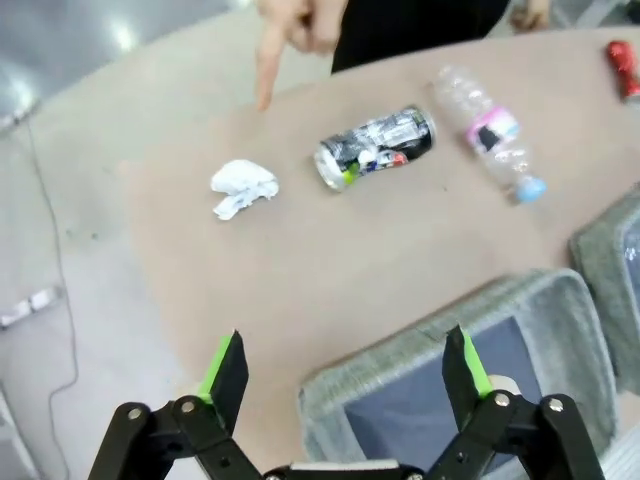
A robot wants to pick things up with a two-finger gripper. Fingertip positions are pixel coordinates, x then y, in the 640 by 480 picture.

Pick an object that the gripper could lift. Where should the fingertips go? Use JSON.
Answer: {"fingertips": [[472, 171], [521, 140]]}

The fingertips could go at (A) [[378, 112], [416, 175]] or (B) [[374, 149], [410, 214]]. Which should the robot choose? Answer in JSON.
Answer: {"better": "A", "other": "finger_hits_object"}

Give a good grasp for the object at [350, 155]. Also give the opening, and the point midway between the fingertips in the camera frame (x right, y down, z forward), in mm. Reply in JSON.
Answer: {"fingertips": [[355, 121], [395, 180]], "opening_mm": 75, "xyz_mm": [52, -96, 355]}

